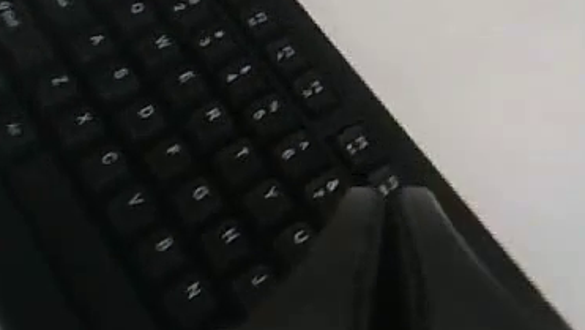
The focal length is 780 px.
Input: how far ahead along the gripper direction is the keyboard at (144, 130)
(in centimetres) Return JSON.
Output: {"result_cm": 14.8}
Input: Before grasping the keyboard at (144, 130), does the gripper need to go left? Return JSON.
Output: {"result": true}
